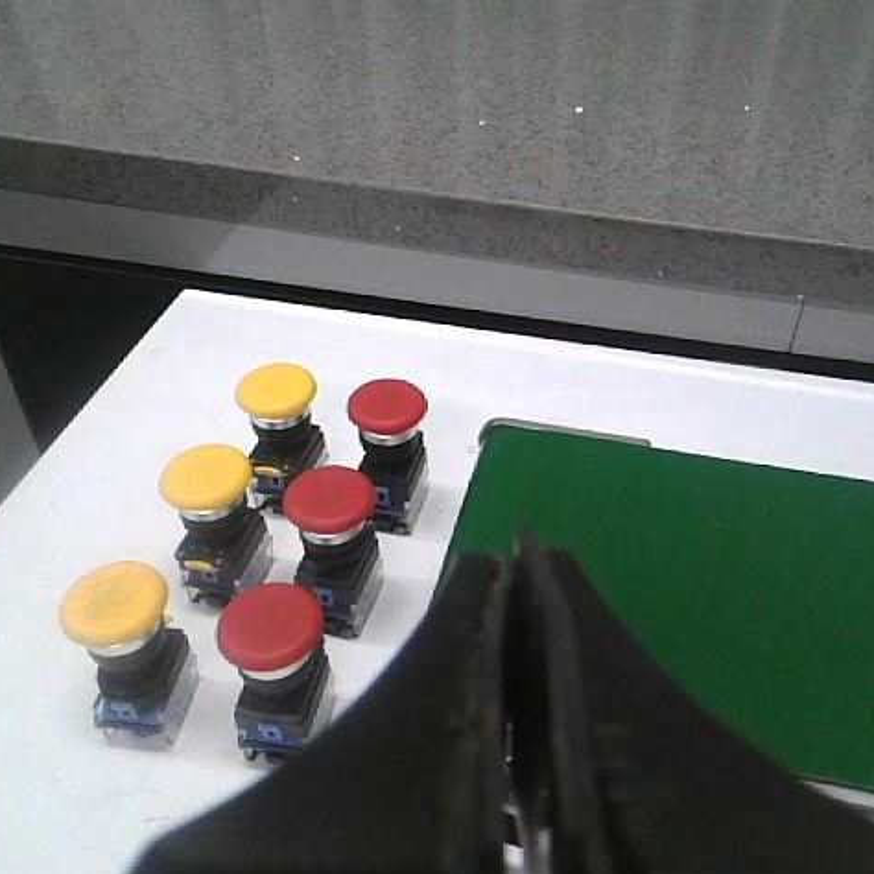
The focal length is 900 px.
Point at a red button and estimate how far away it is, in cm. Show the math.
Position in the image: (270, 627)
Opposite edges: (218, 626), (323, 626)
Apparent size = 323 − 218 = 105 px
Real size ≈ 3.8 cm
Depth = focal length × real size ÷ apparent size = 900 × 3.8 ÷ 105 = 32.6 cm
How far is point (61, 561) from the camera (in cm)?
44.7
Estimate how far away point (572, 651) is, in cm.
9.0
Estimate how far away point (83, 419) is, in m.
0.53
